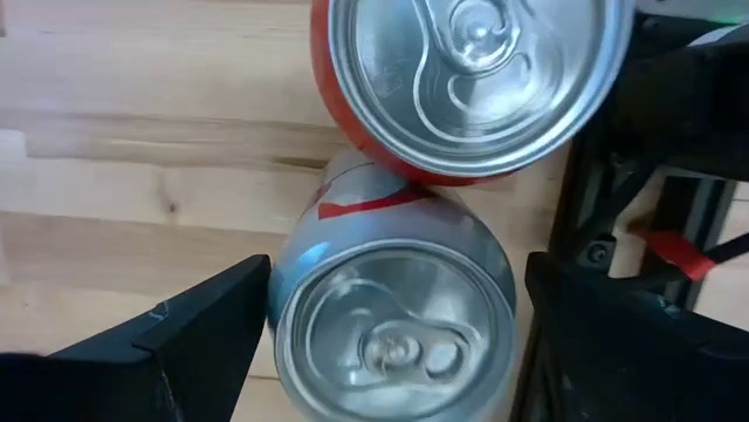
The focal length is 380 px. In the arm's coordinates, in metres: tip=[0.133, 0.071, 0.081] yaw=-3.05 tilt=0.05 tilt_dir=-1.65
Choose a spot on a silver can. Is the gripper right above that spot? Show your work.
Silver can: pixel (392, 322)
Where the gripper would land: (408, 275)
Offset right in the image ≈ -0.007 m
Offset up in the image ≈ 0.004 m
Image right, in the arm's axes = (cos(yaw), sin(yaw)) = (cos(-3.05), sin(-3.05)) = (-0.996, -0.091)
Image up, in the arm's axes = (-sin(yaw), cos(yaw)) = (0.091, -0.996)
Move = offset right × image right + offset up × image up = -0.007 × (-0.996, -0.091) + 0.004 × (0.091, -0.996) = (0.007, -0.003) m
Target = tip + move = (0.133, 0.071) + (0.007, -0.003) = (0.140, 0.068) m
Distance to move = √(0.007² + (-0.003)²) = 0.008 m
Lined up (within 0.02 m)? 0.008 < 0.02, so yes
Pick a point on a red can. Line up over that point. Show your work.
Red can: pixel (469, 81)
Where the gripper would land: (408, 275)
Offset right in the image ≈ 0.007 m
Offset up in the image ≈ 0.053 m
Image right, in the arm's axes = (cos(yaw), sin(yaw)) = (cos(-3.05), sin(-3.05)) = (-0.996, -0.091)
Image up, in the arm's axes = (-sin(yaw), cos(yaw)) = (0.091, -0.996)
Move = offset right × image right + offset up × image up = 0.007 × (-0.996, -0.091) + 0.053 × (0.091, -0.996) = (-0.002, -0.053) m
Target = tip + move = (0.133, 0.071) + (-0.002, -0.053) = (0.131, 0.018) m
Distance to move = √((-0.002)² + (-0.053)²) = 0.053 m
Lined up before moving (within 0.02 m)? 0.053 ≥ 0.02, so no
